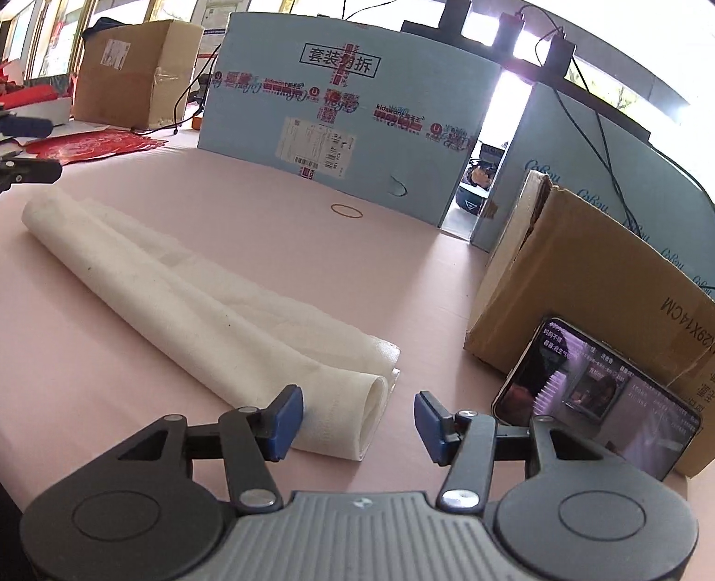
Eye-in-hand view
| large light-blue carton pixel | column 341, row 110 |
